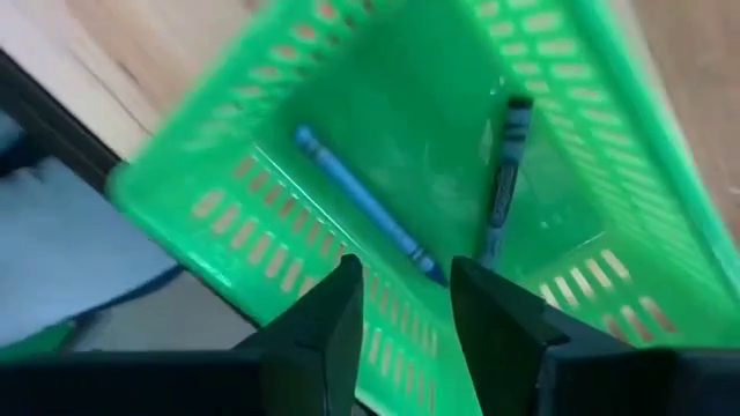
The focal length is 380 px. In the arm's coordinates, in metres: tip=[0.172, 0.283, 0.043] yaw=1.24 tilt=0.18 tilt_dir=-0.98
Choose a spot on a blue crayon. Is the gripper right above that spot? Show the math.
Blue crayon: at (370, 214)
Going straight down, the gripper lands at: (416, 193)
Gap right in the picture ≈ -0.018 m
Gap up in the picture ≈ -0.009 m
Picture right, in the arm's axes = (cos(yaw), sin(yaw)) = (cos(1.24), sin(1.24)) = (0.325, 0.946)
Picture up, in the arm's axes = (-sin(yaw), cos(yaw)) = (-0.946, 0.325)
Move = gap right * picture right + gap up * picture up = -0.018 * (0.325, 0.946) + (-0.009) * (-0.946, 0.325) = (0.003, -0.020) m
Goal = tip + move = (0.172, 0.283) + (0.003, -0.020) = (0.175, 0.263) m
Distance to move = sqrt(0.003^2 + (-0.020)^2) = 0.02022 m
Lined up (within 0.02 m)? 0.02022 >= 0.02, so no
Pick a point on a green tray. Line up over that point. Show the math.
Green tray: at (347, 139)
Going straight down, the gripper lands at: (416, 193)
Gap right in the picture ≈ -0.028 m
Gap up in the picture ≈ 0.022 m
Picture right, in the arm's axes = (cos(yaw), sin(yaw)) = (cos(1.24), sin(1.24)) = (0.325, 0.946)
Picture up, in the arm's axes = (-sin(yaw), cos(yaw)) = (-0.946, 0.325)
Move = gap right * picture right + gap up * picture up = -0.028 * (0.325, 0.946) + 0.022 * (-0.946, 0.325) = (-0.030, -0.019) m
Goal = tip + move = (0.172, 0.283) + (-0.030, -0.019) = (0.142, 0.264) m
Distance to move = sqrt((-0.030)^2 + (-0.019)^2) = 0.036 m
Lined up before moving (within 0.02 m)? 0.036 >= 0.02, so no
